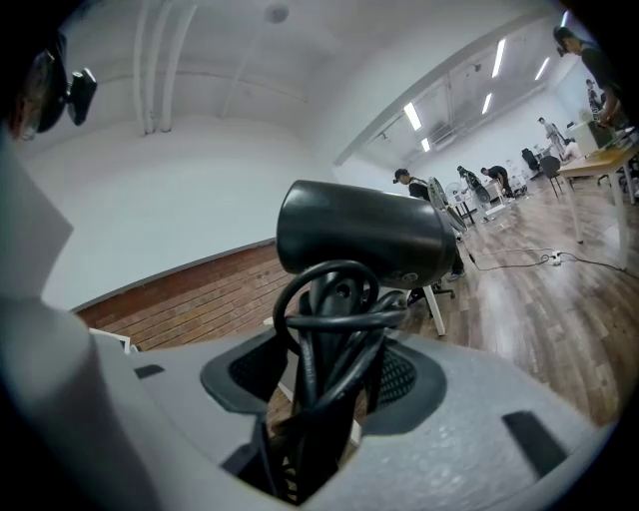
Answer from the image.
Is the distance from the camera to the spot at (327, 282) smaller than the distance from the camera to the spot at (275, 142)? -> Yes.
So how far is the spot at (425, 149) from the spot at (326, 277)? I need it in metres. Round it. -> 5.9 m.
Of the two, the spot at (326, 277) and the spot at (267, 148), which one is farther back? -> The spot at (267, 148).
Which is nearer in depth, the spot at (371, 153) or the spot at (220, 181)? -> The spot at (220, 181).
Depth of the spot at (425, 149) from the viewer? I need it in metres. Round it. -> 3.7 m.
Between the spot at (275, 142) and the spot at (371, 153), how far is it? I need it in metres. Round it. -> 2.9 m.
